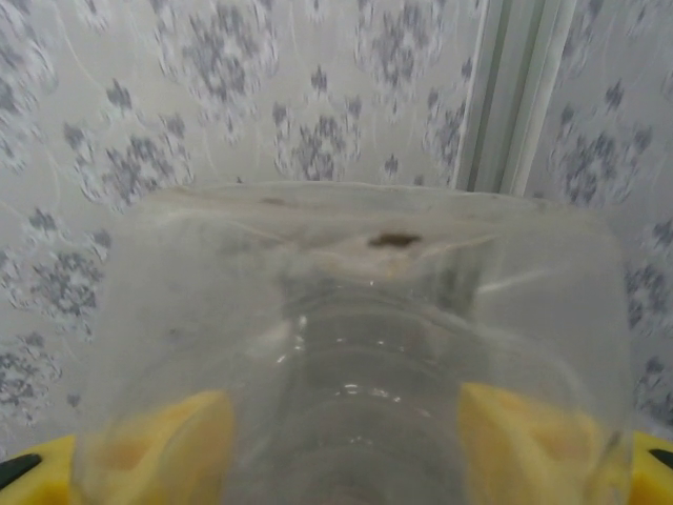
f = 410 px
Relative to the gripper's current aim, how far over and up or down is the wallpaper at (131,99)? Give it in mm.
113 millimetres left, 53 millimetres up
How far should I advance the hand so its fingertips are level with the wallpaper at (131,99)? Give it in mm.
169 millimetres
